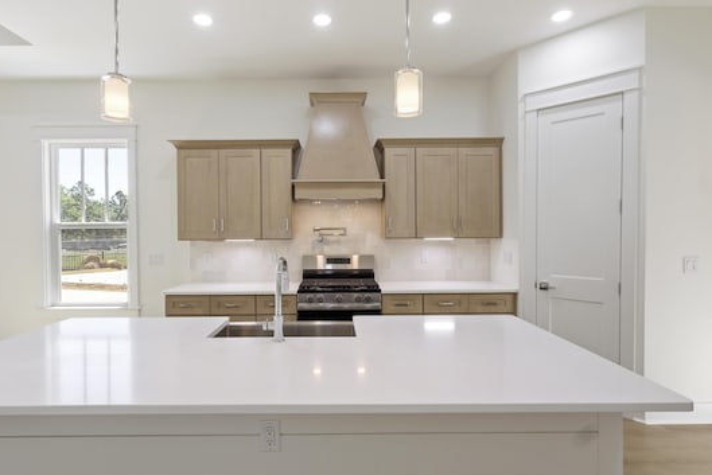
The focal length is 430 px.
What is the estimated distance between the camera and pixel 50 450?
4.38 feet

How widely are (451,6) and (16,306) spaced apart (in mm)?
4823

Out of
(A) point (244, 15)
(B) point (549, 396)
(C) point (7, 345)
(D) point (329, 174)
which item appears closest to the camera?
(B) point (549, 396)

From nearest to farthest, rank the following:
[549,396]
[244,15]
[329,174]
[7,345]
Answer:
[549,396], [7,345], [244,15], [329,174]

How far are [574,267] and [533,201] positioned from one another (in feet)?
2.04

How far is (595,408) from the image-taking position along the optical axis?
1.26 m

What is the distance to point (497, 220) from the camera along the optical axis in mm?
4086

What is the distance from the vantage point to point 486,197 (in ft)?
13.4

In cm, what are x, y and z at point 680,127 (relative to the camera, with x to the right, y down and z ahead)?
(226, -77, 317)

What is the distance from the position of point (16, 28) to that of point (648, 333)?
5132 mm

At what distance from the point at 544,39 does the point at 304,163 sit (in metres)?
2.22

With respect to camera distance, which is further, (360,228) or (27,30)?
(360,228)

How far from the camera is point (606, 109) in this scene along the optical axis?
333cm

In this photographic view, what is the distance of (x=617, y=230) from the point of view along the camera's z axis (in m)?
3.27

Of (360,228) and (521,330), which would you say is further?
(360,228)

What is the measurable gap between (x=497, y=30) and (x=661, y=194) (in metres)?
1.69

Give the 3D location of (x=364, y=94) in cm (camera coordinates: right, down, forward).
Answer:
(7, -133, 407)

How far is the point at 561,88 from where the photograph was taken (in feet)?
11.6

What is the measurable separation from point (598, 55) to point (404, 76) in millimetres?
2222

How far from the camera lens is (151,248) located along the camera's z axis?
4.23 metres

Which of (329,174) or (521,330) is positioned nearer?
(521,330)

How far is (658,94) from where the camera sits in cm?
316

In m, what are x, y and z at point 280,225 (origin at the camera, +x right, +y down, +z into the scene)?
(-0.70, -0.11, 3.96)
